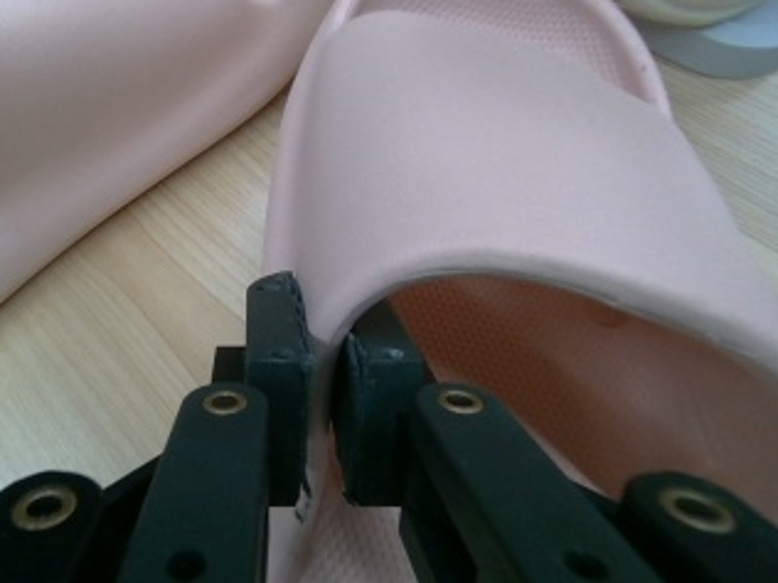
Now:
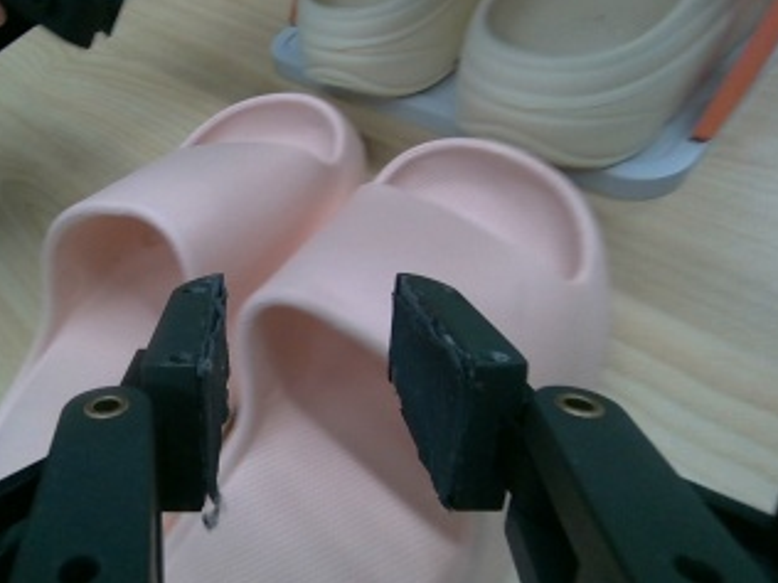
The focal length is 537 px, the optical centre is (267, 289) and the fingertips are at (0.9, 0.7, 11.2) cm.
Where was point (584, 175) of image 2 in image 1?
[663, 35]
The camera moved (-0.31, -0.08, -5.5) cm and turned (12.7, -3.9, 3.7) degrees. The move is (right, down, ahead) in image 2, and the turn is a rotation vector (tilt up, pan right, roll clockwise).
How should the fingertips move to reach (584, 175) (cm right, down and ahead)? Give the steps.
Same point in image 1: (663, 35)
Lens distortion: small
Without the rotation = (663, 35) rotated by (-12.7, 3.9, -3.7) degrees = (673, 135)
Disparity in x = 673 - 584 = 89 px
Pixels from centre = 673 - 267 = 406 px
Depth = (focal length * move right - pixels from centre * move ahead) / disparity = (537 * (-0.31) - 406 * (-5.5)) / 89 = (-166.47 - (-2233)) / 89 = 2066.53 / 89 = 23.2 cm
Right of the camera ≈ 13.9 cm
Down from the camera ≈ -4.9 cm
Offset = (right, down, depth) - fingertips = (13.9, -4.9, 23.2) - (0.9, 0.7, 11.2) = (13.0, -5.6, 12.0) cm
Between the fingers? no
